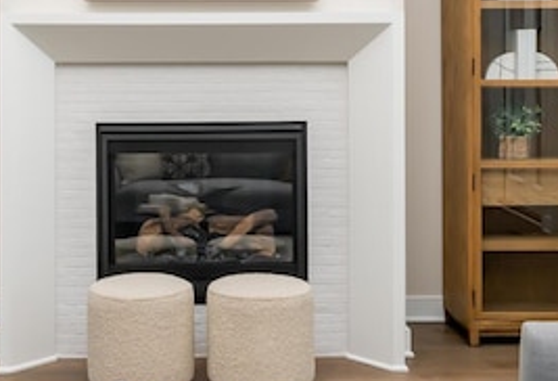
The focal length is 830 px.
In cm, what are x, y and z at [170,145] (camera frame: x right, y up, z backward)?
(-48, 20, -360)

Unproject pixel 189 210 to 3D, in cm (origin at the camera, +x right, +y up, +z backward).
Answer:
(-40, -8, -368)

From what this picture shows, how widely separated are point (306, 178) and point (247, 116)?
14.9 inches

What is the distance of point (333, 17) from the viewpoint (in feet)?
11.1

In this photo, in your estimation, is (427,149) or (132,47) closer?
(132,47)

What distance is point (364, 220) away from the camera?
3.62 m

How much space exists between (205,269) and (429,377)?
40.4 inches

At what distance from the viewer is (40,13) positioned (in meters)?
3.35

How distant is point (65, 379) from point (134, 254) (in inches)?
23.8

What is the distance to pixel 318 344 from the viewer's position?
372 cm

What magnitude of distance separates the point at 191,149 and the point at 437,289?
58.8 inches

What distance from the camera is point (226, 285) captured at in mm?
3211

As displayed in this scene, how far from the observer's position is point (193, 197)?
12.1 ft

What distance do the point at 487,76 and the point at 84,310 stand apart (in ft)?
6.81

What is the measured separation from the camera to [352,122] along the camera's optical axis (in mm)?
3645

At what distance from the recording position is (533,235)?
3.88 meters

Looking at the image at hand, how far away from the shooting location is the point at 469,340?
151 inches

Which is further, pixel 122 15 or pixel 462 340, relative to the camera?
pixel 462 340

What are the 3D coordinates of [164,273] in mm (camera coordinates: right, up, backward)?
(-494, -348, -3549)

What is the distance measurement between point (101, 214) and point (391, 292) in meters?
1.28
